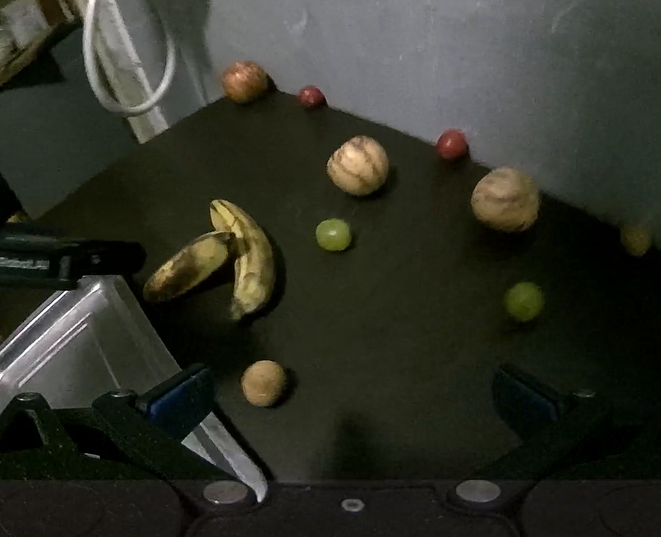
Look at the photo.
- Point to the grey wall, then give the depth in cm.
= column 521, row 12, 25.6 centimeters
- From the camera's viewpoint, is the spot at pixel column 95, row 194 closer in than the small yellowish fruit seen at column 636, row 239? Return a boolean.
= false
- Give a pixel on a small brown fruit, and its distance along the optical axis in cm.
= column 265, row 383, 25.5 centimeters
- how much farther is the spot at pixel column 37, row 367 compared to the spot at pixel column 454, row 315
Measure in cm. Number only.
= 4.4
- Depth to the spot at pixel column 564, row 114, please. Measure in cm. Number only.
= 28.6
